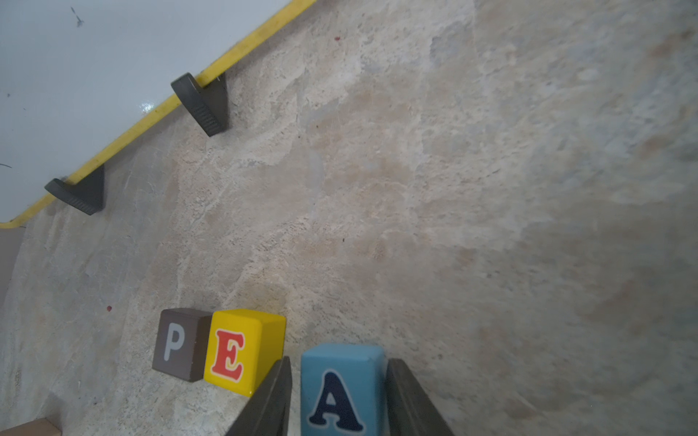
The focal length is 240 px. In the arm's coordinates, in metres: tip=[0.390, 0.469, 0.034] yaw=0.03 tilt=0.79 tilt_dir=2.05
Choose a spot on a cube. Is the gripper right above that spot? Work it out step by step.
Cube: at (185, 324)
Going straight down, the gripper lands at: (339, 371)
Offset right in the image ≈ -0.089 m
Offset up in the image ≈ 0.012 m
Image right, in the arm's axes = (cos(yaw), sin(yaw)) = (cos(0.03), sin(0.03)) = (1.000, 0.030)
Image up, in the arm's axes = (-sin(yaw), cos(yaw)) = (-0.030, 1.000)
Move = offset right × image right + offset up × image up = -0.089 × (1.000, 0.030) + 0.012 × (-0.030, 1.000) = (-0.089, 0.009) m
Goal = tip + move = (0.390, 0.469) + (-0.089, 0.009) = (0.301, 0.478) m
Length of the move = √((-0.089)² + 0.009²) = 0.089 m
Lined up (within 0.02 m)? 0.089 ≥ 0.02, so no
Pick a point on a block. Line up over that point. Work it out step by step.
Block: at (343, 371)
Going straight down, the gripper lands at: (339, 371)
Offset right in the image ≈ 0.007 m
Offset up in the image ≈ 0.004 m
Image right, in the arm's axes = (cos(yaw), sin(yaw)) = (cos(0.03), sin(0.03)) = (1.000, 0.030)
Image up, in the arm's axes = (-sin(yaw), cos(yaw)) = (-0.030, 1.000)
Move = offset right × image right + offset up × image up = 0.007 × (1.000, 0.030) + 0.004 × (-0.030, 1.000) = (0.007, 0.004) m
Goal = tip + move = (0.390, 0.469) + (0.007, 0.004) = (0.397, 0.473) m
Length of the move = √(0.007² + 0.004²) = 0.008 m
Lined up already (within 0.02 m)? 0.008 < 0.02, so yes
